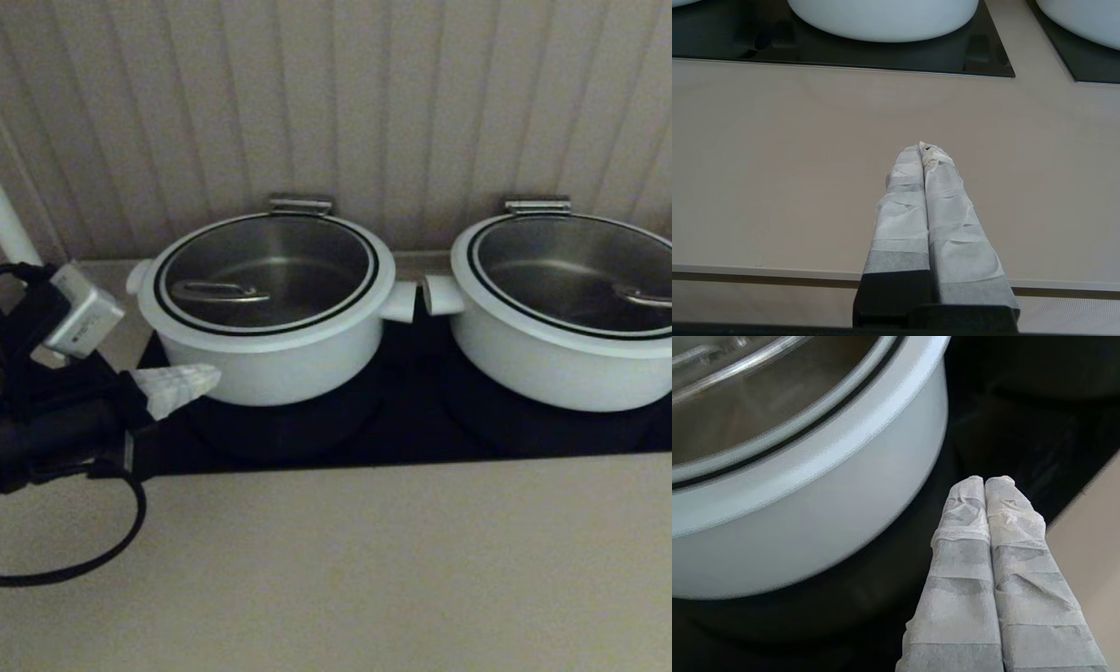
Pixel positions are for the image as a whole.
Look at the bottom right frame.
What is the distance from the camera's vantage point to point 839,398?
0.777 ft

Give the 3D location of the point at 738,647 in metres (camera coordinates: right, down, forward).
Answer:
(-0.103, 0.095, 0.296)

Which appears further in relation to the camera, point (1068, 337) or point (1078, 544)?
point (1068, 337)

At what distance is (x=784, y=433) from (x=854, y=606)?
13.0cm

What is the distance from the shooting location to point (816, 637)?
0.291 m

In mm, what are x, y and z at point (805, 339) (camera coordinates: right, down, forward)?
(-82, -152, 417)

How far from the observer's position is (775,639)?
0.966 ft

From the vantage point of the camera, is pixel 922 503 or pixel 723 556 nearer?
pixel 723 556

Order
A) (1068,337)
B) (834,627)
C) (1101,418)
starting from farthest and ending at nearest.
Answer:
1. (1068,337)
2. (1101,418)
3. (834,627)

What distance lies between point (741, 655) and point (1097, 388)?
1.163ft

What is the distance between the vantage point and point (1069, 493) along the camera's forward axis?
1.044 feet

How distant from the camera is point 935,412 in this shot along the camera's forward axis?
30.1cm

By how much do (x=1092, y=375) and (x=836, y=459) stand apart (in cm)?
28.0

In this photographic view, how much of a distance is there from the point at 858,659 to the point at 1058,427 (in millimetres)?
245

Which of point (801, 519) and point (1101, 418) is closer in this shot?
point (801, 519)

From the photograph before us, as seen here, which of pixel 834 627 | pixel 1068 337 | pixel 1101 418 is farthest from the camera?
pixel 1068 337

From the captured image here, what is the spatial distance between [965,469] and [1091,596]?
0.450ft

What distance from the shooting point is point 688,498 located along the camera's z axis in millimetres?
215

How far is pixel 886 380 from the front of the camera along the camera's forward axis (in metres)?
0.240

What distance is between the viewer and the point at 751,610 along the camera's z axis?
0.308 meters

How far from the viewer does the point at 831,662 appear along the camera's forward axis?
28.0 cm

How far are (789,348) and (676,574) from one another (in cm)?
24.1

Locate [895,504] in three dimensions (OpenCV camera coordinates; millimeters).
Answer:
(0, 1, 307)
